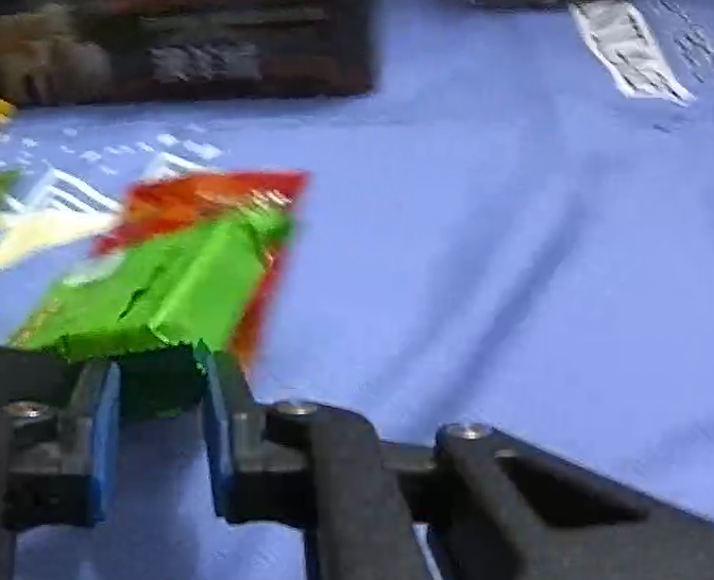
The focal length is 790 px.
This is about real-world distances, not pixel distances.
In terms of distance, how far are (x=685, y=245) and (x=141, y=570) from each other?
0.18 m

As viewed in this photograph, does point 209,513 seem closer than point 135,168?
Yes

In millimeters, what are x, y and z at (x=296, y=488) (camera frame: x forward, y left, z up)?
(95, 7, -24)

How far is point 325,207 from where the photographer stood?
260 millimetres

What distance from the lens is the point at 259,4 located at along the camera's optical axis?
1.033ft

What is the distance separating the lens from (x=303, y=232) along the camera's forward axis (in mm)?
250

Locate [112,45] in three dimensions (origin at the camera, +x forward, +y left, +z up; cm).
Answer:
(33.0, 10.8, 11.0)

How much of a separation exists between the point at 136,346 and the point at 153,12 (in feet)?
0.74

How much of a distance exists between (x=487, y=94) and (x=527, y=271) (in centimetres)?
12.3

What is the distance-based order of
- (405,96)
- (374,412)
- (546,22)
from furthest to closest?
(546,22) → (405,96) → (374,412)

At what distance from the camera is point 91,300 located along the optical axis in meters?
0.16

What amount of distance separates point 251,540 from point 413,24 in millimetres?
328

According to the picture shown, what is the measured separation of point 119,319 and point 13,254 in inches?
4.91

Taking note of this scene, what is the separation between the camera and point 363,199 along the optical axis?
0.26 m

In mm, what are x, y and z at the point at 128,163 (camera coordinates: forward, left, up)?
(296, 89, 49)

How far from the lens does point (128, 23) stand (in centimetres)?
32.4

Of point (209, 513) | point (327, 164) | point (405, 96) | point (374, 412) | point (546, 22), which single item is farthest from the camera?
point (546, 22)

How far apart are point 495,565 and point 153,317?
9.3 centimetres

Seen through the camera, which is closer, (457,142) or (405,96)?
(457,142)

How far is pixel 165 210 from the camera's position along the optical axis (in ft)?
0.83

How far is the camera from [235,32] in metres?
0.32

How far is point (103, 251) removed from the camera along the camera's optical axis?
0.25m
